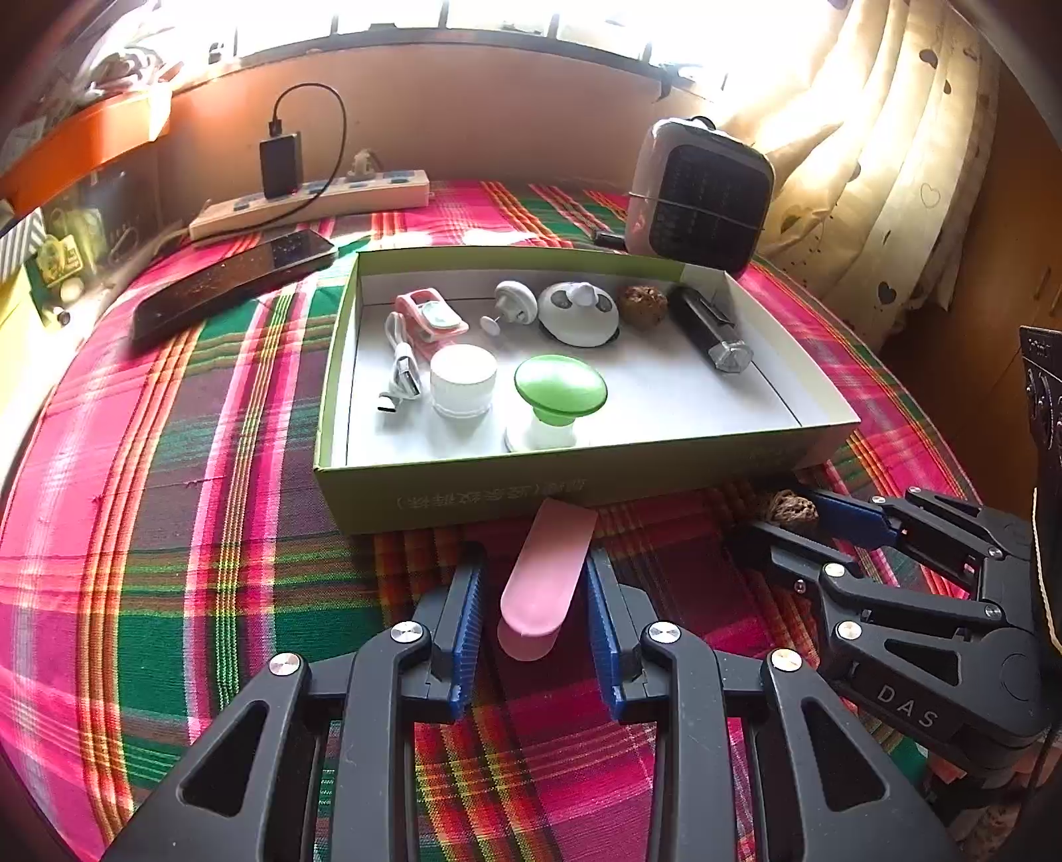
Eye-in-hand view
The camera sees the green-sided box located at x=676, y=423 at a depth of 7.3 inches.
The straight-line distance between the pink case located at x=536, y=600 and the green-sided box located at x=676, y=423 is 4.7 inches.
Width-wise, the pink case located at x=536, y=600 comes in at 0.7 inches.
